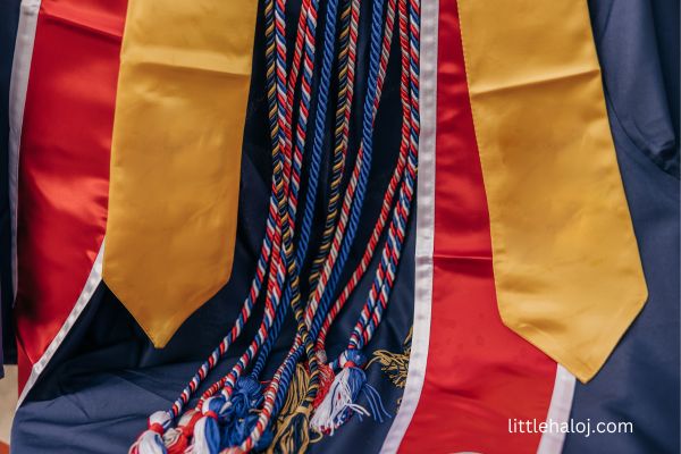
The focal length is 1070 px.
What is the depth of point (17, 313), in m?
1.004
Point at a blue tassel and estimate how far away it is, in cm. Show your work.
Pixel: (347, 397)
Endpoints: (325, 433), (364, 358)
Apparent size = sqrt((364 - 325)^2 + (433 - 358)^2) = 85 px
Real size: about 7.5 cm
Depth = focal length * real size / apparent size = 1070 * 7.5 / 85 = 94.4 cm
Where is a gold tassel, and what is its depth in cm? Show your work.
Pixel: (295, 393)
Endpoints: (279, 425), (304, 367)
Apparent size = sqrt((304 - 279)^2 + (425 - 367)^2) = 63 px
Real size: about 5.8 cm
Depth = focal length * real size / apparent size = 1070 * 5.8 / 63 = 98.5 cm
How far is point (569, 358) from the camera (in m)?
0.928
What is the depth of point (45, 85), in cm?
95.7
